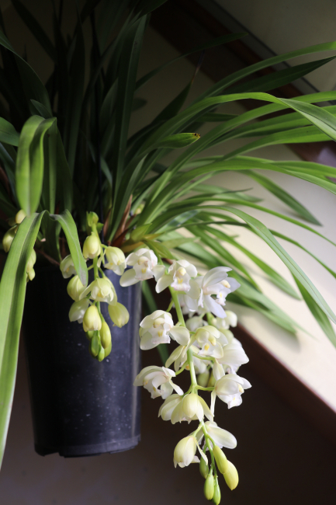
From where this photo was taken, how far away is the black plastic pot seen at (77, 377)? 63.0 cm or so.
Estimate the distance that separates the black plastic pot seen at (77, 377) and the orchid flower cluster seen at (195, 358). Approximately 17.7 cm.
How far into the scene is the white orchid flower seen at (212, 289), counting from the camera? The depth is 52.2 cm.
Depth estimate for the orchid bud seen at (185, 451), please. Its depth is about 46.5 cm.
